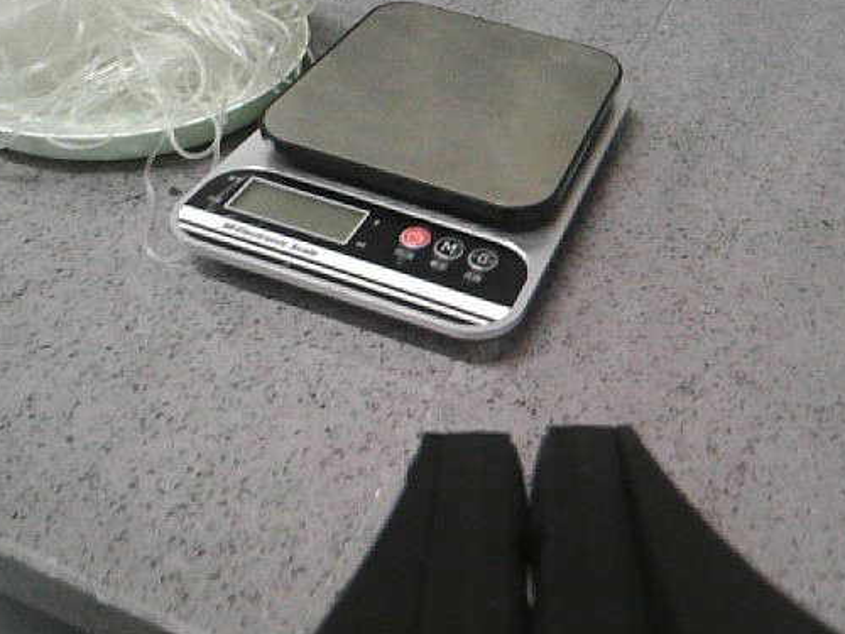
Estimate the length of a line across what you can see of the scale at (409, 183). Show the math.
Physical size ≈ 14.1 cm
Opposite edges: (269, 109), (576, 209)
Apparent size = √((576 - 269)² + (209 - 109)²) = 323 px
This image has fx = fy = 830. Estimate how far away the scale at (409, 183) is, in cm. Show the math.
Depth = focal length × physical size / apparent size = 830 × 14.1 / 323 = 36.2 cm
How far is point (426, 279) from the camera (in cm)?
31.9
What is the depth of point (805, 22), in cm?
56.0
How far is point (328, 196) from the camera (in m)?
0.348
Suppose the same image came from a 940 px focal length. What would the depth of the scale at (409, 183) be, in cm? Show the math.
Depth = focal length × physical size / apparent size = 940 × 14.1 / 323 = 41.0 cm
